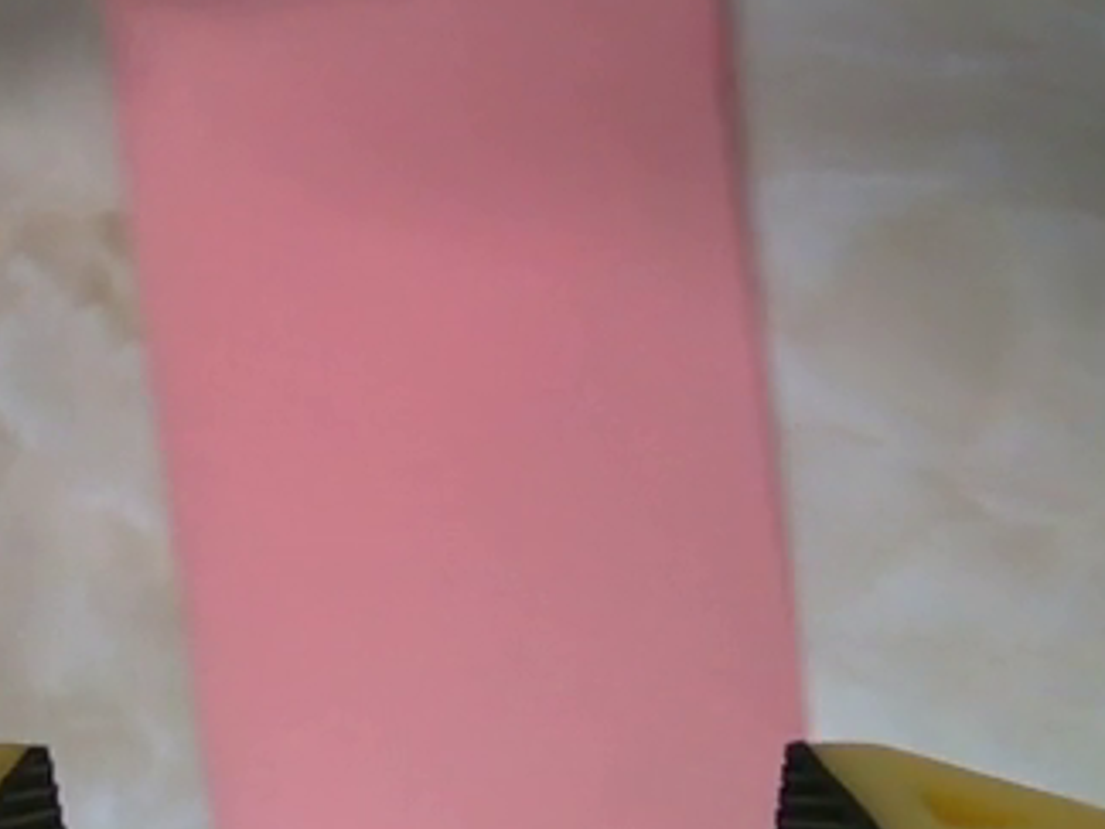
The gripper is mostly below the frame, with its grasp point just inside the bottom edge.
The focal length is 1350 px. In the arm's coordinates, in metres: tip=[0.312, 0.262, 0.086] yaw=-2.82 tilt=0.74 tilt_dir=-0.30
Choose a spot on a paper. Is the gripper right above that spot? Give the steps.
Paper: at (431, 322)
Going straight down, the gripper lands at: (803, 586)
Offset right in the image: about -0.050 m
Offset up in the image: about 0.029 m
Image right, in the arm's axes = (cos(yaw), sin(yaw)) = (cos(-2.82), sin(-2.82)) = (-0.949, -0.316)
Image up, in the arm's axes = (-sin(yaw), cos(yaw)) = (0.316, -0.949)
Move = offset right * image right + offset up * image up = -0.050 * (-0.949, -0.316) + 0.029 * (0.316, -0.949) = (0.057, -0.012) m
New position = tip + move = (0.312, 0.262) + (0.057, -0.012) = (0.369, 0.250) m
Distance to move = sqrt(0.057^2 + (-0.012)^2) = 0.058 m
Lined up (within 0.02 m)? 0.058 >= 0.02, so no
